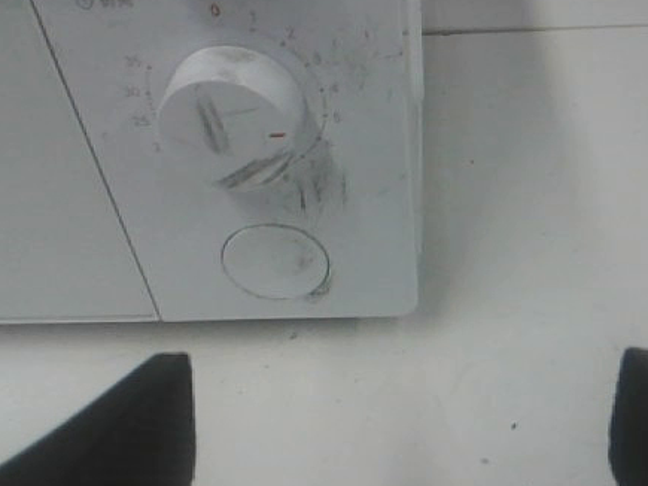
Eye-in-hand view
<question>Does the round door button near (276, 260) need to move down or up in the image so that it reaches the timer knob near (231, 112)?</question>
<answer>Up</answer>
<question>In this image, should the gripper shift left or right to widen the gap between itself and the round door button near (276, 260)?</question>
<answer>Right</answer>
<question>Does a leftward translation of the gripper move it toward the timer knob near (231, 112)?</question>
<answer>Yes</answer>
